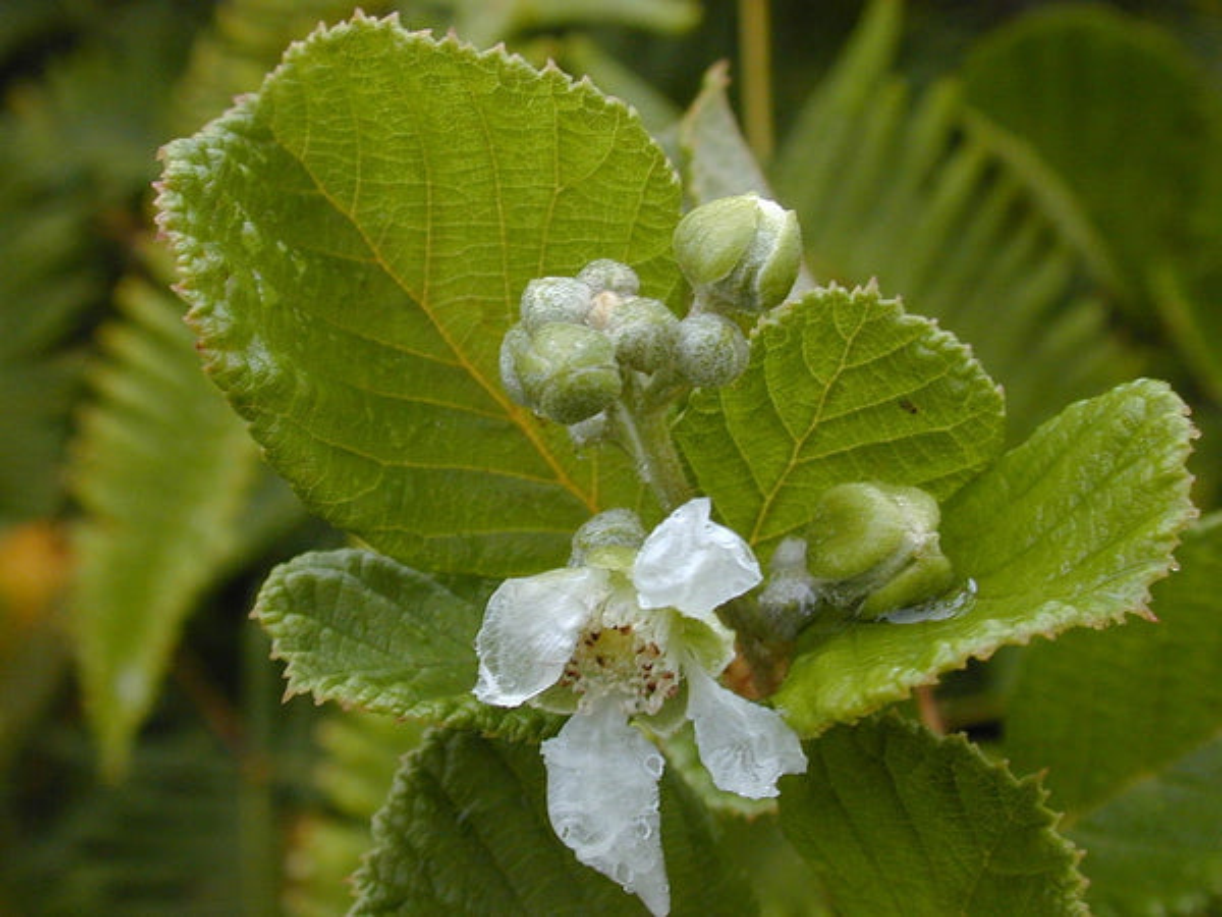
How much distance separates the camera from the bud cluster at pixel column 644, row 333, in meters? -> 0.189 m
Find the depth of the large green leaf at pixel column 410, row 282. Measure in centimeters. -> 20.7 cm
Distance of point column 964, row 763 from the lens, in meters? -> 0.195 m
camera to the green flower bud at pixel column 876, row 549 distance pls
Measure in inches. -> 7.5 in
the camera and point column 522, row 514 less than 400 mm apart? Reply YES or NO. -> YES
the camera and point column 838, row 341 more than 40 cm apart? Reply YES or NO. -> NO
